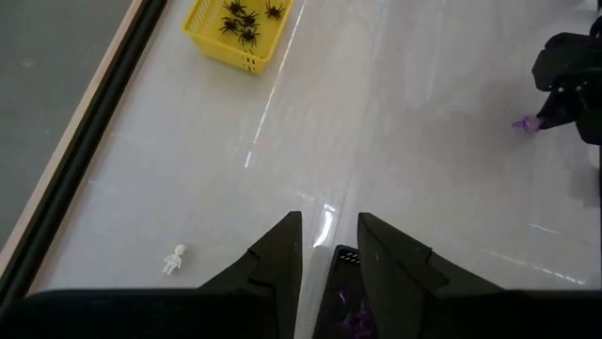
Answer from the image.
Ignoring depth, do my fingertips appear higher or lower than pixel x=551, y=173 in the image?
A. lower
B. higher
A.
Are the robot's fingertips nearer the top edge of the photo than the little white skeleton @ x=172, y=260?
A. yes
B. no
A.
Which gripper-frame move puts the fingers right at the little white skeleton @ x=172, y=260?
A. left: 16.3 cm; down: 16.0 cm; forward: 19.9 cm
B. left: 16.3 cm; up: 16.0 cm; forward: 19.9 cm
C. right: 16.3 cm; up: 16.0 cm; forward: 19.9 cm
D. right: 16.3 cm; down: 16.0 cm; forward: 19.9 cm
A.
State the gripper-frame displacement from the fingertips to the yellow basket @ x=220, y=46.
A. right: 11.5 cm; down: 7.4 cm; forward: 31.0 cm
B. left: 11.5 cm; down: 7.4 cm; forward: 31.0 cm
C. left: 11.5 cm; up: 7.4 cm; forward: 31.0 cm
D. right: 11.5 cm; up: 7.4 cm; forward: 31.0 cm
C.
